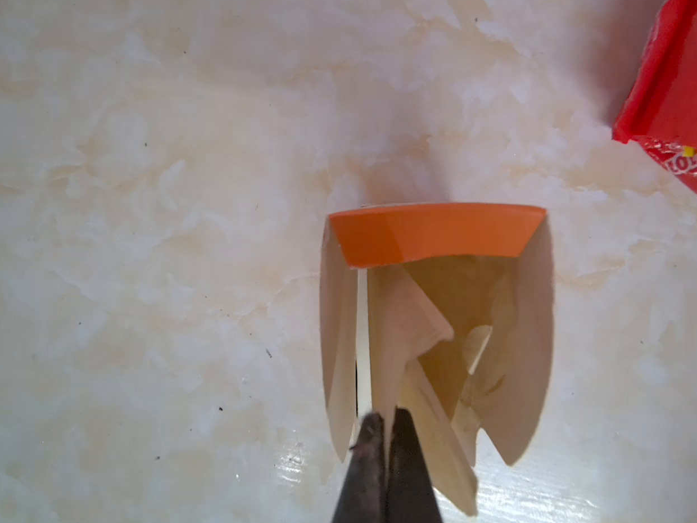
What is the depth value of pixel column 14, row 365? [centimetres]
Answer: Around 24.6 centimetres.
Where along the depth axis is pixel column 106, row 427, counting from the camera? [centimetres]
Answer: Around 24.4 centimetres.
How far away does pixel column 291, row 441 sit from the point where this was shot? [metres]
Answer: Around 0.229 metres.
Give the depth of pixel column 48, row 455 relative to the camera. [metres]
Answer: Around 0.252 metres.
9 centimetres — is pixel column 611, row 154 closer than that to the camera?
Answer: No.
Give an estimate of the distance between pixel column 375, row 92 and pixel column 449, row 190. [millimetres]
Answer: Around 63 millimetres.
